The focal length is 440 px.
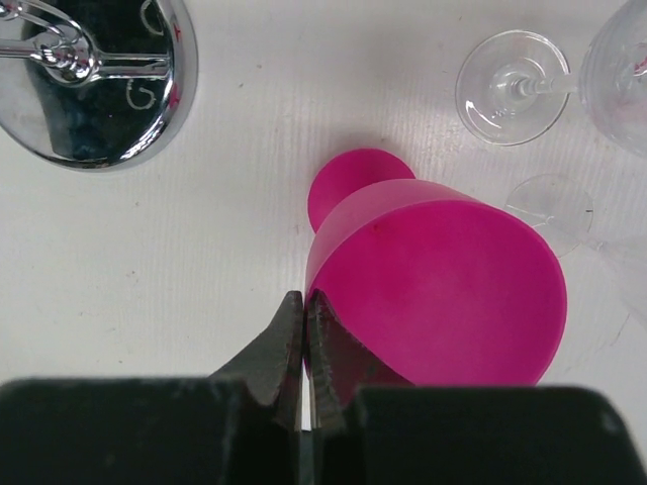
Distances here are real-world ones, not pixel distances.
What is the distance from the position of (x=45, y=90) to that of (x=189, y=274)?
0.497ft

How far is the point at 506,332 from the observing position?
0.153 meters

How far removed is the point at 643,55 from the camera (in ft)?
0.360

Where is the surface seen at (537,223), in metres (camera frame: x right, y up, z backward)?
(0.143, 0.012, -0.295)

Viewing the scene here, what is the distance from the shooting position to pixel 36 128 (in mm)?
278

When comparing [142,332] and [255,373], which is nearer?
[255,373]

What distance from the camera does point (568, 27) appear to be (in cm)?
26.2

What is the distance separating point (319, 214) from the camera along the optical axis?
290mm

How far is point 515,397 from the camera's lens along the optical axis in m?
0.033

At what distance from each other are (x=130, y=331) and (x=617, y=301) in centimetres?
35.9

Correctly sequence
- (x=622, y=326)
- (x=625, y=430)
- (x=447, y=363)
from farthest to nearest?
(x=622, y=326) → (x=447, y=363) → (x=625, y=430)

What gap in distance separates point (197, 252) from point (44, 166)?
125 millimetres

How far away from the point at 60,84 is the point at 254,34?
12.6cm

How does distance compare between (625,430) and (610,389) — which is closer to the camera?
(625,430)

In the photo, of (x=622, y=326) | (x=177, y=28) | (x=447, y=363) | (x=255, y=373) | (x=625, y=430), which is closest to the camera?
(x=625, y=430)

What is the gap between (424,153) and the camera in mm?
287

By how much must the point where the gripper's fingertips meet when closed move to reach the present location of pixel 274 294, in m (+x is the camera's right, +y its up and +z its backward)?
(-0.031, -0.019, -0.172)

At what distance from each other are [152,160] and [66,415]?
0.970 ft

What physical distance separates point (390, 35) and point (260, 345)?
0.235m

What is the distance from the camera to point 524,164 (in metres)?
0.285

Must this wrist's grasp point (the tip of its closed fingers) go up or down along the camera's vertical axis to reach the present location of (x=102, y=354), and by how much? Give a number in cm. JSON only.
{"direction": "down", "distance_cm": 7.1}

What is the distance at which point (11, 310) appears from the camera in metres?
0.340

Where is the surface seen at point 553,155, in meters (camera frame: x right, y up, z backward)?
(0.147, 0.056, -0.283)

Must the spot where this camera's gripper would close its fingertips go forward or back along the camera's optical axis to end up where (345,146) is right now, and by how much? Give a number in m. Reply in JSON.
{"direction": "forward", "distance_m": 0.140}

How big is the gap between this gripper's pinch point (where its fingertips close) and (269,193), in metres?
0.164

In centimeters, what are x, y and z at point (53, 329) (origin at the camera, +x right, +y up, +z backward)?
(-21.8, -7.1, -34.2)

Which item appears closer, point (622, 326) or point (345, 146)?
point (345, 146)
